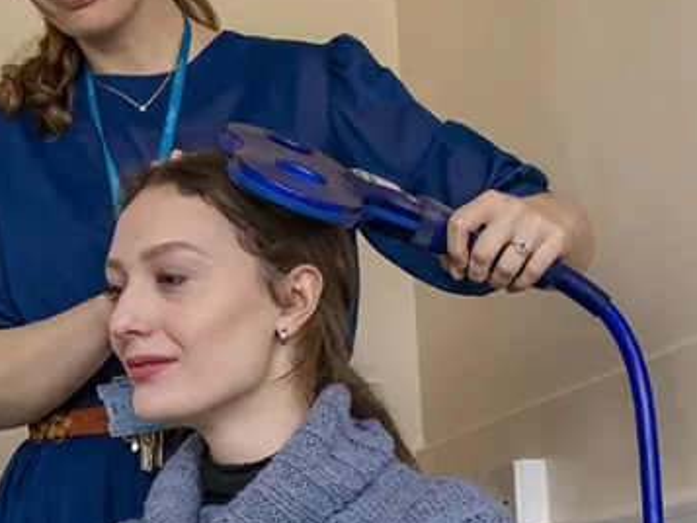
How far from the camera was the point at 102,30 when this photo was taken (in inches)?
68.0

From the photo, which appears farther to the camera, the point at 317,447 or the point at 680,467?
the point at 680,467

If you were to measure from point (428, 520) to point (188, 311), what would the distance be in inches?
10.9

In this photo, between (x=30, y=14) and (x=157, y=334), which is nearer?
(x=157, y=334)

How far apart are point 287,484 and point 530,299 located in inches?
32.7

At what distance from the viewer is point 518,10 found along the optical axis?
7.10 ft

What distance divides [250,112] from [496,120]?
20.9 inches

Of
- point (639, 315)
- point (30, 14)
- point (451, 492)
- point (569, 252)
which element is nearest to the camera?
point (451, 492)

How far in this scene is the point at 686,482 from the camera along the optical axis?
1703 mm

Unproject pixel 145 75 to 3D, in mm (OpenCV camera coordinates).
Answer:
(-194, -178, 1774)

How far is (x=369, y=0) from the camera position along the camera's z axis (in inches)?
103

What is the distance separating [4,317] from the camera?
1.69 metres

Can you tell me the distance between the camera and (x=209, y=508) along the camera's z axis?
55.4 inches

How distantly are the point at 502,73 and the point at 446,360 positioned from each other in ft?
1.34

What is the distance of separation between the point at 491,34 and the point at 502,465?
0.53m

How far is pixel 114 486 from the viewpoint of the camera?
167 centimetres

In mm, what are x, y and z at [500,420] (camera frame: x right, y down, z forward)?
(178, 186, 2162)

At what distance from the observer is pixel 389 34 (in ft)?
8.54

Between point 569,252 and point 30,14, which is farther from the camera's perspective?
point 30,14

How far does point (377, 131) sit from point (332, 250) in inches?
9.3

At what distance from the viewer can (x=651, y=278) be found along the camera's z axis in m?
1.81

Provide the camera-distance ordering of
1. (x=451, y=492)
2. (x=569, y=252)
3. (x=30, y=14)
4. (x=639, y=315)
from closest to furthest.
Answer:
(x=451, y=492) < (x=569, y=252) < (x=639, y=315) < (x=30, y=14)

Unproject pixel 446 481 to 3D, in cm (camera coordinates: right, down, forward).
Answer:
(7, 16, 132)
